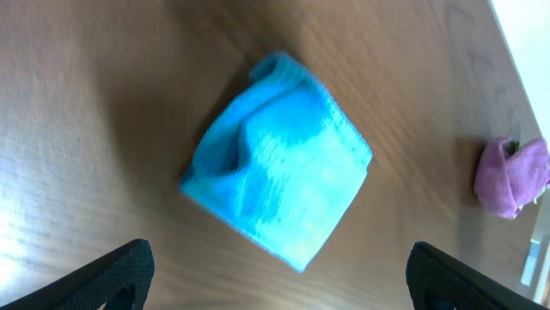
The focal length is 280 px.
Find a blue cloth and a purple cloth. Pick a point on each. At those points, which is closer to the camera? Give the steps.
Blue cloth: pixel (276, 175), depth ≈ 21.8 cm
Purple cloth: pixel (512, 176), depth ≈ 49.9 cm
Compare the depths: 21.8 < 49.9
Closer: blue cloth
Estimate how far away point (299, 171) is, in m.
0.23
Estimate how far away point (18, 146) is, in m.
0.15
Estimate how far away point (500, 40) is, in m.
0.49
